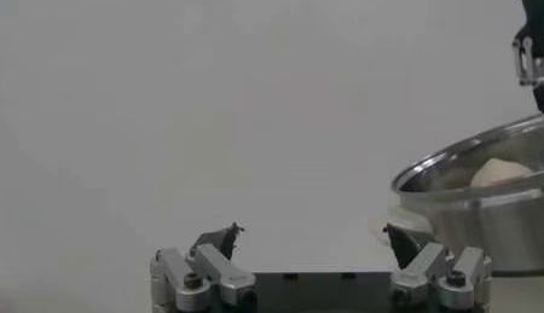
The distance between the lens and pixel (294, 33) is 26.8 in.
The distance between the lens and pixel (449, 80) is 27.6 in.
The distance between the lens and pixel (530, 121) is 18.7 in.
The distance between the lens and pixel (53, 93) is 25.8 in.
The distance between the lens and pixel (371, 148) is 27.4 in.
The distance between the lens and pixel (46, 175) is 26.0 in.
